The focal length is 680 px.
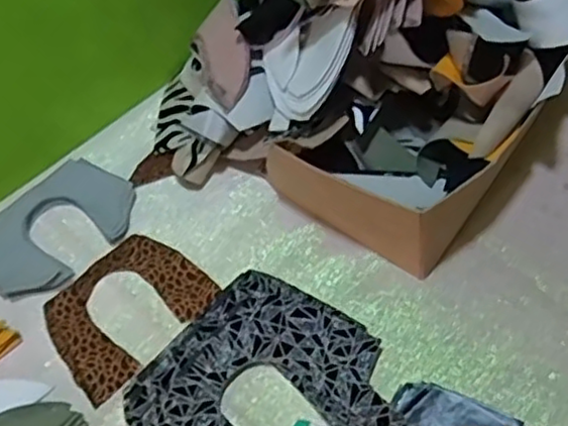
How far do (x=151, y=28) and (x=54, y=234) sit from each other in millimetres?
256

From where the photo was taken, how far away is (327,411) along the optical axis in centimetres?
56.5

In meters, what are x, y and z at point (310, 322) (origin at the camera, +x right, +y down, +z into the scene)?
(0.024, 0.097, 0.607)

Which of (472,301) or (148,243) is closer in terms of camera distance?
(472,301)

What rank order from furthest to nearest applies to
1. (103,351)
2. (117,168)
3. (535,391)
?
(117,168)
(103,351)
(535,391)

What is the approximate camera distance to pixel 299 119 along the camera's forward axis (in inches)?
24.99

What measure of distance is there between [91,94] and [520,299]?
485mm

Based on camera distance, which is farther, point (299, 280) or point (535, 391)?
point (299, 280)

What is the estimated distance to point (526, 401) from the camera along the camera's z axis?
1.800ft

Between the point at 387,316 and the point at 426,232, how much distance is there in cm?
9.4

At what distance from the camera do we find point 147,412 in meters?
0.586

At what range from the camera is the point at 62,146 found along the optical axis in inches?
29.85

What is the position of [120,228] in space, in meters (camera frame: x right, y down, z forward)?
(-0.163, 0.016, 0.706)

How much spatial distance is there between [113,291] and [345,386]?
0.811 ft

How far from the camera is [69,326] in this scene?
25.97 inches

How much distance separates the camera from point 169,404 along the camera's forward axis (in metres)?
0.587

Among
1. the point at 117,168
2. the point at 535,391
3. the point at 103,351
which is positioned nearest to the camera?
the point at 535,391

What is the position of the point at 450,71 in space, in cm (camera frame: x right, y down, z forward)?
(15.0, -12.8, 60.7)

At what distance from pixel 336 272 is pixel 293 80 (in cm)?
18.3

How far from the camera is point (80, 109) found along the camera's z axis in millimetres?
749

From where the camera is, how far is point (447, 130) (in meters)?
0.639

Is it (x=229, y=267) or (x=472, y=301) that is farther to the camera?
(x=229, y=267)

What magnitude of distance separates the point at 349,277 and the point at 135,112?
322mm
